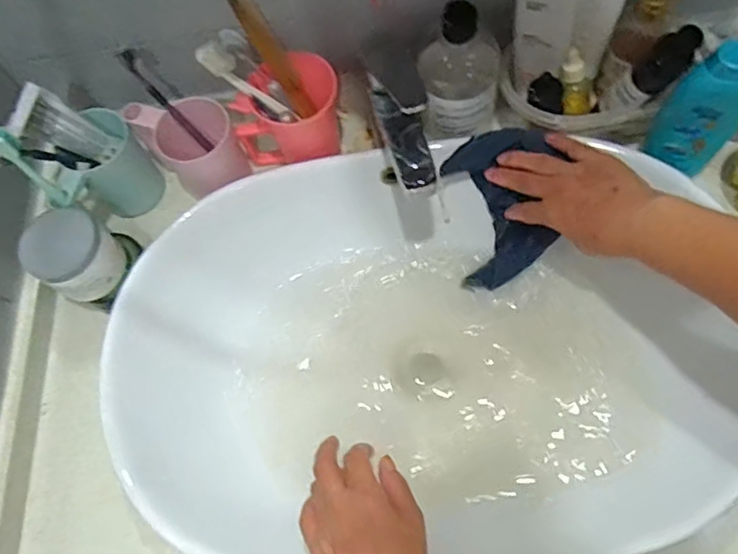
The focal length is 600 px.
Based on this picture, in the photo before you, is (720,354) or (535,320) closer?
(720,354)

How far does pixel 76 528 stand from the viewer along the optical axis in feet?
1.83

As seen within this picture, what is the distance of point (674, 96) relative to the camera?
525mm

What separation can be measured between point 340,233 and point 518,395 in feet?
0.81

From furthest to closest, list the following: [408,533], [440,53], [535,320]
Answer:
[535,320] → [440,53] → [408,533]

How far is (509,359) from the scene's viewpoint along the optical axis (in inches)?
23.81

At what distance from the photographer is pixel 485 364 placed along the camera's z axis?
61.0 centimetres

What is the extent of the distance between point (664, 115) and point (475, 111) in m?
0.17

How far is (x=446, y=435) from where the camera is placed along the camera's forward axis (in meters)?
0.58

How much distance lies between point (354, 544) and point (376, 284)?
28.3 cm

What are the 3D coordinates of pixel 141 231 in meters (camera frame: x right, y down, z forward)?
(-0.249, -0.050, 0.655)

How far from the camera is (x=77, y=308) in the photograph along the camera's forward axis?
63.3 centimetres

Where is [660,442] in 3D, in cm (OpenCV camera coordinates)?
(24.7, 14.1, 50.7)

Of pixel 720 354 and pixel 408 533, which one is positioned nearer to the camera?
pixel 408 533

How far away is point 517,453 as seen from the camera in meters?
0.55

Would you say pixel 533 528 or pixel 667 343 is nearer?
pixel 533 528

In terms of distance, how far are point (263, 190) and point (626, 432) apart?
415 mm

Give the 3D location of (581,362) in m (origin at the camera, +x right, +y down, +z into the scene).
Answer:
(0.207, 0.083, 0.579)

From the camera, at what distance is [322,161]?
630 millimetres

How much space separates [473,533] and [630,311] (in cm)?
26.4

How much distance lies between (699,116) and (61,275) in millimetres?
587

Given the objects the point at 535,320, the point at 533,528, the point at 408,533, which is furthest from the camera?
the point at 535,320

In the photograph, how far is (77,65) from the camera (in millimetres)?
624
